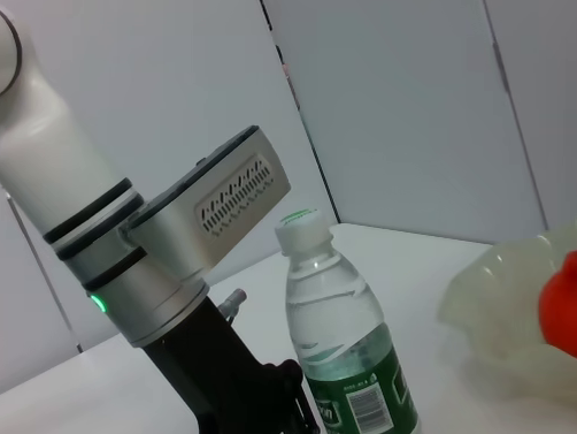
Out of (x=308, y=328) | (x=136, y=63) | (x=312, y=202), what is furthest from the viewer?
(x=312, y=202)

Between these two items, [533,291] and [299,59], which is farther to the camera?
[299,59]

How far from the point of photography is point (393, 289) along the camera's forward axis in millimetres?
733

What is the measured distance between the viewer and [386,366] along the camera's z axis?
0.43m

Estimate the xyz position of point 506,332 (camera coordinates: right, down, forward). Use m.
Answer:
(0.167, 0.088, 0.540)

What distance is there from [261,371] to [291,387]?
0.89 inches

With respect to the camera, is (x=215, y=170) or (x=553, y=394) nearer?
(x=215, y=170)

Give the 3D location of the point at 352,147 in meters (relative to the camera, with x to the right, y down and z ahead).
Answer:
(0.085, -0.092, 0.919)

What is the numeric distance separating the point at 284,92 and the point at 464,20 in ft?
1.25

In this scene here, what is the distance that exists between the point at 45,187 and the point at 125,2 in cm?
58.3

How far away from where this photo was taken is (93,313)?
0.91m

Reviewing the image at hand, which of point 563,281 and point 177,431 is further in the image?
point 177,431

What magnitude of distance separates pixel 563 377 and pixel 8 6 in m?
0.72

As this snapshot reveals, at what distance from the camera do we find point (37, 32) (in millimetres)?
840

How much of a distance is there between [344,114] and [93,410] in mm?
464

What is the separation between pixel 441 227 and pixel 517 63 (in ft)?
0.84

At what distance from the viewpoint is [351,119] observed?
0.89 metres

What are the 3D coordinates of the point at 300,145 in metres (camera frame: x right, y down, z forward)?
(0.018, -0.104, 1.006)

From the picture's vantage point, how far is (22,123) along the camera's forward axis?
36.5cm

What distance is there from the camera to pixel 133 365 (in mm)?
788

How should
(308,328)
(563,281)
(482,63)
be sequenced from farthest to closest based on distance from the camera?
(482,63), (563,281), (308,328)

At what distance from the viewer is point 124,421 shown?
0.66 meters

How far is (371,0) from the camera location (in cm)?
75.2
